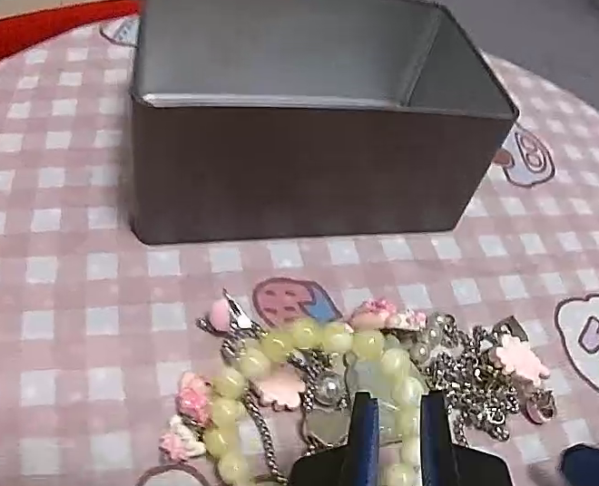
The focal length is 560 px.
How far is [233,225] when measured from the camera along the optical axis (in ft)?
0.704

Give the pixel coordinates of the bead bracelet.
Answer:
(250,399)

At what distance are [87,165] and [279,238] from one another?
3.62 inches

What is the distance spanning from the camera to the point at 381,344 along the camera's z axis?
7.66 inches

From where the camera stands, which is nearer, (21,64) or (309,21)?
(309,21)

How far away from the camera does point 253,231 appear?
220 mm

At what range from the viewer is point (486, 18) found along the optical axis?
0.886 meters

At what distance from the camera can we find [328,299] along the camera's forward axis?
212mm

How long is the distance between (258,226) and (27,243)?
9.3 centimetres

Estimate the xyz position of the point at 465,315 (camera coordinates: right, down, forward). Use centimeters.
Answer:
(6.6, 2.9, 21.8)

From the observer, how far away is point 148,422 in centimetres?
16.8

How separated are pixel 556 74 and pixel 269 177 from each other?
2.580 feet

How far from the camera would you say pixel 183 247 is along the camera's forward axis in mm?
215

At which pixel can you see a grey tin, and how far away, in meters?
[305, 163], 0.196 meters

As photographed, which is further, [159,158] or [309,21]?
[309,21]

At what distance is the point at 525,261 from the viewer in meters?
0.244

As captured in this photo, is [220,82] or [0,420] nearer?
[0,420]

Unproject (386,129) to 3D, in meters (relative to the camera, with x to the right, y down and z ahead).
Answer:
(0.029, -0.039, 0.190)

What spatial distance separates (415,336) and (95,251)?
0.125m
